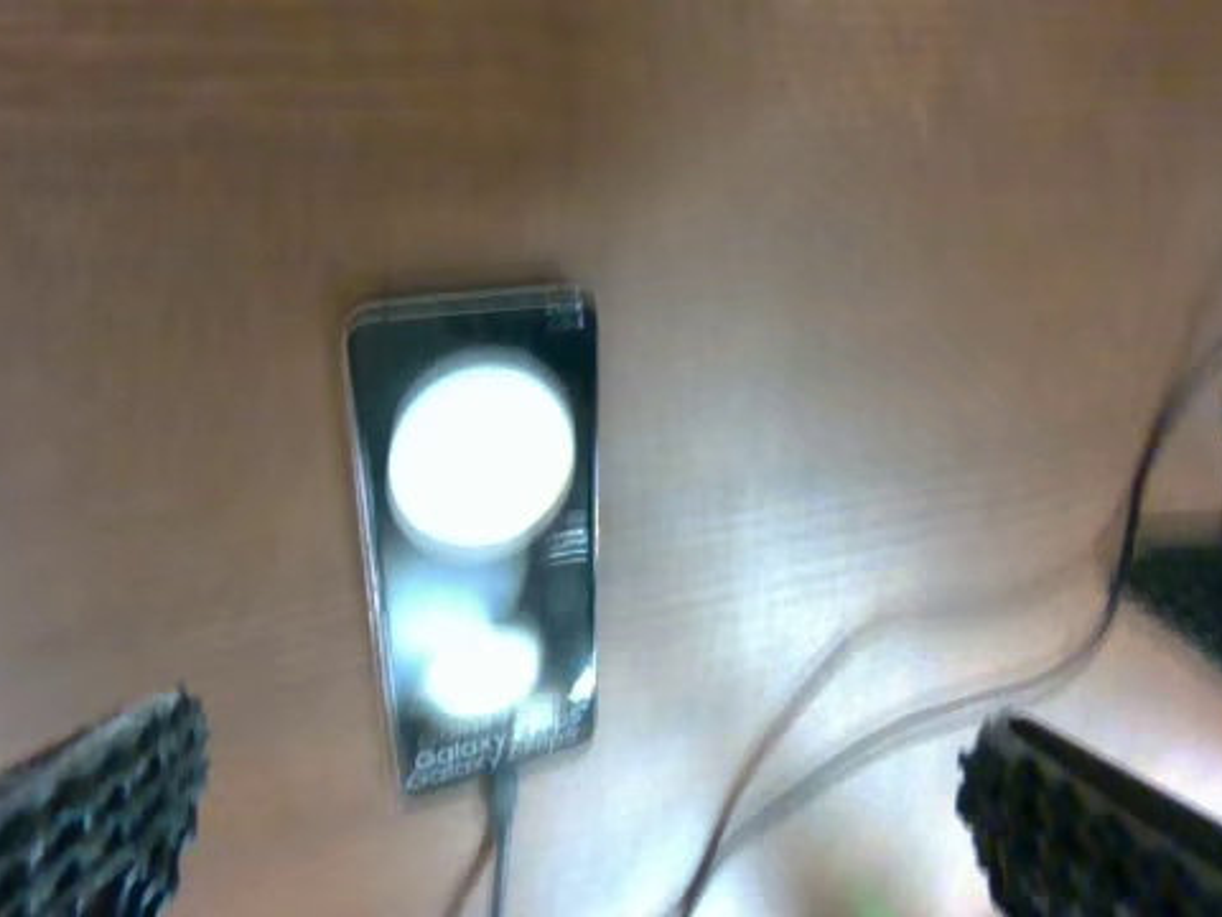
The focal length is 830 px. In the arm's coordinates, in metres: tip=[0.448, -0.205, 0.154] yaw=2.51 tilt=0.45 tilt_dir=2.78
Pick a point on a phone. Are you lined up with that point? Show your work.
Phone: pixel (467, 360)
Where the gripper would land: (365, 418)
Offset right in the picture ≈ 0.029 m
Offset up in the picture ≈ 0.013 m
Picture right, in the arm's axes = (cos(yaw), sin(yaw)) = (cos(2.51), sin(2.51)) = (-0.807, 0.590)
Picture up, in the arm's axes = (-sin(yaw), cos(yaw)) = (-0.590, -0.807)
Move = offset right × picture right + offset up × picture up = 0.029 × (-0.807, 0.590) + 0.013 × (-0.590, -0.807) = (-0.031, 0.007) m
Target = tip + move = (0.448, -0.205) + (-0.031, 0.007) = (0.417, -0.198) m
Length of the move = √((-0.031)² + 0.007²) = 0.032 m
Lined up (within 0.02 m)? 0.032 ≥ 0.02, so no
